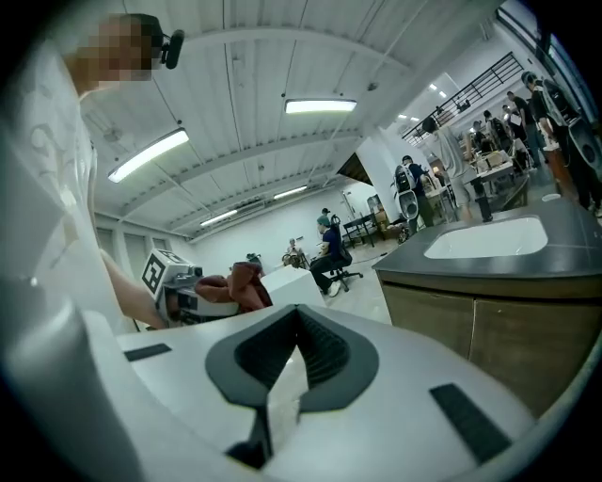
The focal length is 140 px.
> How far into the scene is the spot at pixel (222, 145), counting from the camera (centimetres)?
The camera is 195.9 centimetres from the spot at pixel (222, 145).
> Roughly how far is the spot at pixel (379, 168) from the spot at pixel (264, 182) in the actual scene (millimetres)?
Just about 3229 millimetres.
